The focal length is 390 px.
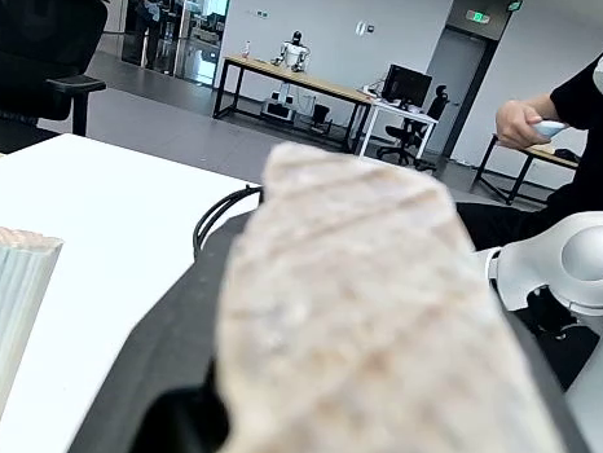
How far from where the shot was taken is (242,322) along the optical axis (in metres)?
0.066

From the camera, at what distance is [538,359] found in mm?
63

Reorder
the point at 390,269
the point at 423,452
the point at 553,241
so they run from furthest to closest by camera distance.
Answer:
the point at 553,241 → the point at 390,269 → the point at 423,452

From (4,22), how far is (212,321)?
195.6cm

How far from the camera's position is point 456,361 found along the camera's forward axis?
6.1 cm

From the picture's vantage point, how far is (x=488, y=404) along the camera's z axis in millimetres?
57

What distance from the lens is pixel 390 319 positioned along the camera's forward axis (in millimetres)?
65

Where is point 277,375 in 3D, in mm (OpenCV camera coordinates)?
(-3, 22, 60)

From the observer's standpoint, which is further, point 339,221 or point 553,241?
point 553,241

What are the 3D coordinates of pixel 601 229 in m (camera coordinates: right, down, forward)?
(0.201, 0.002, 0.250)

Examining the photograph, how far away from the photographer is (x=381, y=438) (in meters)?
0.054

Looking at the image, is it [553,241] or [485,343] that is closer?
[485,343]

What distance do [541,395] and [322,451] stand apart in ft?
0.113

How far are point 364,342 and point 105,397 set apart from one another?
0.039 m

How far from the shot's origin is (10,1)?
1.483 meters

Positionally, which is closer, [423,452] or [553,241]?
[423,452]

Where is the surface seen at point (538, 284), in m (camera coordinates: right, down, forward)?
(0.179, 0.043, 0.285)

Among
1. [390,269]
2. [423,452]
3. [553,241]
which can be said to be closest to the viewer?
[423,452]

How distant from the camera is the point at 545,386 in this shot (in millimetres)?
60

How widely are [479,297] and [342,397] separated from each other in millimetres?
32

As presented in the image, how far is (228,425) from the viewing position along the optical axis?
0.057m

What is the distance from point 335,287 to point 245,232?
22mm
